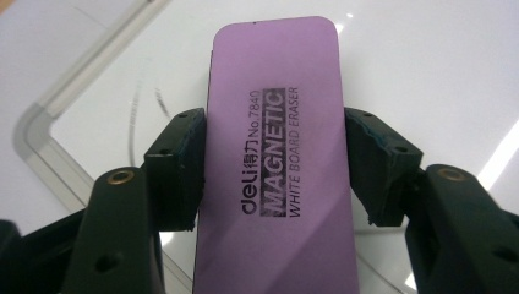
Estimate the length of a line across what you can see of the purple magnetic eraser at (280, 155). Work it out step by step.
Physical span ≈ 5.0 cm
Opposite edges: (205, 157), (345, 154)
Apparent span = √((345 - 205)² + (157 - 154)²) = 140 px
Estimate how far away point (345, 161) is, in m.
0.092
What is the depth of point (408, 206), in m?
0.076
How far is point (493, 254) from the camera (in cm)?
5.0
